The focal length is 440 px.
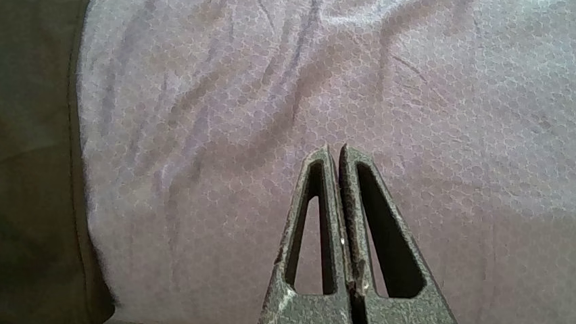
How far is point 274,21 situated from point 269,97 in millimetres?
54

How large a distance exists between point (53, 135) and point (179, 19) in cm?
10.3

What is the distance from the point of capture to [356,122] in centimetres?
23.0

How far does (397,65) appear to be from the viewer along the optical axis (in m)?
0.242

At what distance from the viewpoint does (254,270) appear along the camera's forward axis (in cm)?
22.1

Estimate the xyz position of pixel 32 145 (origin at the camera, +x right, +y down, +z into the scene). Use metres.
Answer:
(-0.146, -0.010, 0.251)

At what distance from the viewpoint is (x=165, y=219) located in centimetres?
23.1

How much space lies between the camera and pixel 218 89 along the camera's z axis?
0.251 m

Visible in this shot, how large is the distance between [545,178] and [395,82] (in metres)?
0.091

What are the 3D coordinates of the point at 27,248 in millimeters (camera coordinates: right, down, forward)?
(-145, 48, 244)

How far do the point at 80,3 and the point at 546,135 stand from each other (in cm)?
29.2

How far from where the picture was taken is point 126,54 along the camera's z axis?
27.0 centimetres

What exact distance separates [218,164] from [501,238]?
0.148m

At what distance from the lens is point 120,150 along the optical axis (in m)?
0.248

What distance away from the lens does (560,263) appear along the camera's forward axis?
20.4 cm

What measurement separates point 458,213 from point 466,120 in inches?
1.98

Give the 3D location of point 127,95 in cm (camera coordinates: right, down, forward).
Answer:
(-9.5, -4.0, 25.9)

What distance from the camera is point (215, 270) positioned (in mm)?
225
